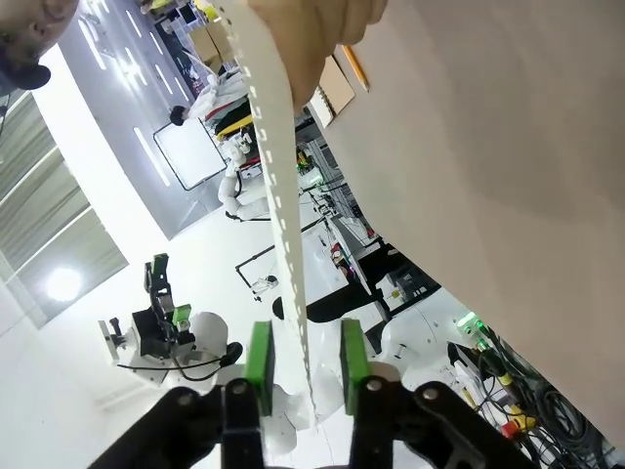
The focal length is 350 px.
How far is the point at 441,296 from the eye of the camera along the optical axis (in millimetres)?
796

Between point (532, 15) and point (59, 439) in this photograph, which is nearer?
point (532, 15)

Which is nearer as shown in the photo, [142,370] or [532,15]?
[532,15]

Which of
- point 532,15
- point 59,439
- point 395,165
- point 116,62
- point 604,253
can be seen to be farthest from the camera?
point 116,62

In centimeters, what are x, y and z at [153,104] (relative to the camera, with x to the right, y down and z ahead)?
(-238.0, -209.0, 466.7)

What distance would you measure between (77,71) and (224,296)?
3.349 metres

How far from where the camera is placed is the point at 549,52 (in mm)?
127

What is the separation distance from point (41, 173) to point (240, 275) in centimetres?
286.5

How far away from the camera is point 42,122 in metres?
3.207

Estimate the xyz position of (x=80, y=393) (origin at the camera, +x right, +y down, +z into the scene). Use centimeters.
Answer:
(-318.1, 205.3, 381.0)

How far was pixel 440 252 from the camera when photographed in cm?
46.7

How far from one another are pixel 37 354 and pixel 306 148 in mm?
4200

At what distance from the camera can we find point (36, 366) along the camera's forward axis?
3.322 m

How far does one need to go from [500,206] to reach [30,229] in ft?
16.471

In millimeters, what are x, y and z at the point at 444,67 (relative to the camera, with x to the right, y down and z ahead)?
(96, -128, 224)

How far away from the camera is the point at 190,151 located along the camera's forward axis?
441.4 centimetres

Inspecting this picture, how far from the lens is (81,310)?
12.616ft

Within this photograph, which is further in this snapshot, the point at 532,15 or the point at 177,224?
the point at 177,224

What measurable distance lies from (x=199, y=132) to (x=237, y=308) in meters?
2.315

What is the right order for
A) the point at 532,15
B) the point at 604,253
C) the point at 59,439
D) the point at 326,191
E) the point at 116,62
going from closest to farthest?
the point at 532,15 → the point at 604,253 → the point at 326,191 → the point at 59,439 → the point at 116,62

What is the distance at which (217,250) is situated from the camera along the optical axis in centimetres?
404.5

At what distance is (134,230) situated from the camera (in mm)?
4007

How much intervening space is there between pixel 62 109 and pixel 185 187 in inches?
77.93
